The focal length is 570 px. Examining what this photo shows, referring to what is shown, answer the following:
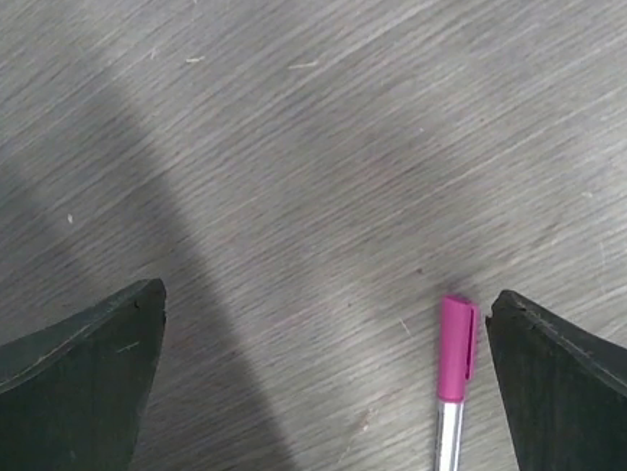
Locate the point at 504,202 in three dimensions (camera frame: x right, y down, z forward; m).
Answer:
(0.075, -0.013, 0.218)

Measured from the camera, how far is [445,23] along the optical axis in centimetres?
21.3

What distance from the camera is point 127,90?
0.816ft

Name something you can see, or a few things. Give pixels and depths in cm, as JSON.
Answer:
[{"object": "marker", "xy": [448, 418], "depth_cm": 23.0}]

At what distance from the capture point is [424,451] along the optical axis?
9.57 inches

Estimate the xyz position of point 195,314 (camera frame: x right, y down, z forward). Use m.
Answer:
(-0.053, 0.036, 0.258)

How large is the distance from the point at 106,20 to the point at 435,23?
14.1cm

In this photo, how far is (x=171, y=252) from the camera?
25.6 cm

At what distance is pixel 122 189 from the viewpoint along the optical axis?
0.844 feet

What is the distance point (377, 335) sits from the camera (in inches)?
9.41

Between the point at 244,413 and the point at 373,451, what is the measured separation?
60mm

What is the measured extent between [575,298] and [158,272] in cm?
17.8

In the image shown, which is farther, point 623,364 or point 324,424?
point 324,424

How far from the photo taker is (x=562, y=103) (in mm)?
208

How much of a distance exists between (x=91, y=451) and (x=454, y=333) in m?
0.151

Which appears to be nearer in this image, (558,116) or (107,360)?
(107,360)

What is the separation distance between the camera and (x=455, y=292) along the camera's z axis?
0.749 ft

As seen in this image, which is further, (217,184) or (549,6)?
(217,184)
